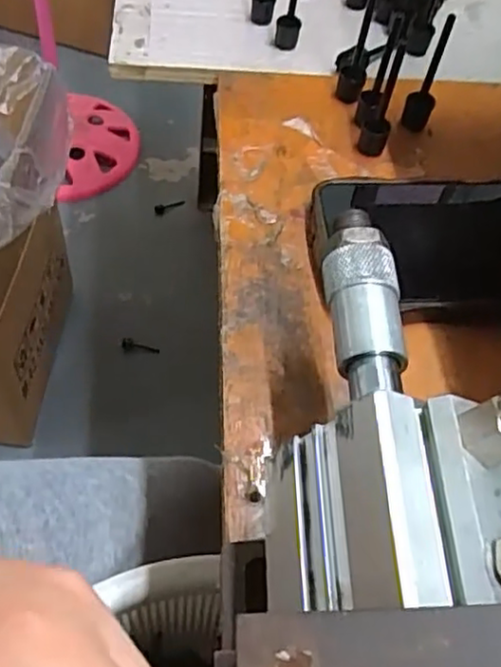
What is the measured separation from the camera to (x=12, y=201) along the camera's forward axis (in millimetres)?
654

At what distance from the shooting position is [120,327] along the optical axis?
1.12m

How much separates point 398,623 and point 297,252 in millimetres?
204

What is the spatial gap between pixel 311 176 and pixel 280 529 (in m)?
0.21

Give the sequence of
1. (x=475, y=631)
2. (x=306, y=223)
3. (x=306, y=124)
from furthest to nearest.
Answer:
(x=306, y=124) → (x=306, y=223) → (x=475, y=631)

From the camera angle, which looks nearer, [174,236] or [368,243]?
[368,243]

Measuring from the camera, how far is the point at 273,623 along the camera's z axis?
0.452ft

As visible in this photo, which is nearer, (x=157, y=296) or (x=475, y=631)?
(x=475, y=631)

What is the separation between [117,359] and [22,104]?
454 mm

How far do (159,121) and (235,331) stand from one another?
122.5 centimetres

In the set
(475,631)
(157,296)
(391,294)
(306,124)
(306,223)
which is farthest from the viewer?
(157,296)

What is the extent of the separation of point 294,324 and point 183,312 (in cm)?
85.7

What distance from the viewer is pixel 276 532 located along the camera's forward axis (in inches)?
7.29

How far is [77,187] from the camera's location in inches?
49.15

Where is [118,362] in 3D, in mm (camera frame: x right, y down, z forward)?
(-222, 48, 1106)

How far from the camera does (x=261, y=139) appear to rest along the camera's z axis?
35.4 centimetres

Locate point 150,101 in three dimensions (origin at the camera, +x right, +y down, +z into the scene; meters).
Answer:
(-0.214, -0.496, 1.393)

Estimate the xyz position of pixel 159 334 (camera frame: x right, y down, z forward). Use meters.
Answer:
(-0.153, 0.001, 1.115)

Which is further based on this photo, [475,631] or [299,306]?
[299,306]

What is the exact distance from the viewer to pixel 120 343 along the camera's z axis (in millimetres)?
1115

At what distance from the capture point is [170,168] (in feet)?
4.41

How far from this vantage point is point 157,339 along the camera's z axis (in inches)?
43.73

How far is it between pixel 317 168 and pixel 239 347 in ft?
0.39
